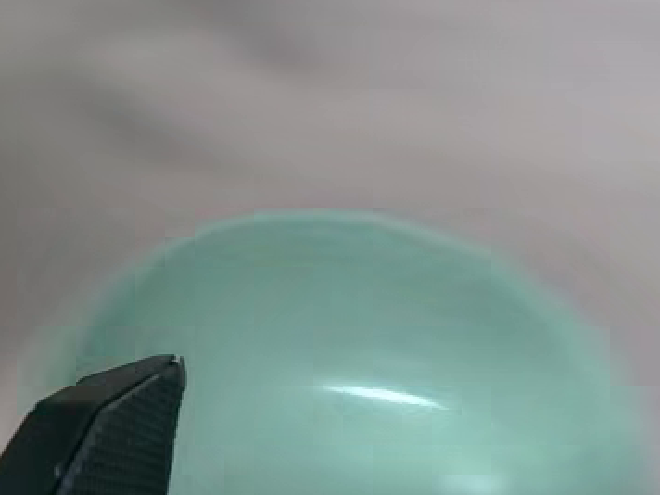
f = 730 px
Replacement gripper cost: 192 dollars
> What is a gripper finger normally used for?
Grasping and holding objects.
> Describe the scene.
A smooth, shiny, rounded object in pale green fills the lower part of the view, with a bright reflection on it. A dark gripper finger with a ridged side reaches in from the lower left. The background is a blurry greyish surface.
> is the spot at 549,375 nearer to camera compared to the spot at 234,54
yes
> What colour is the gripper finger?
The gripper finger is black.
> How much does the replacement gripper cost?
192 dollars.
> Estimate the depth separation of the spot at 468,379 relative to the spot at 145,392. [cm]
13.2 centimeters
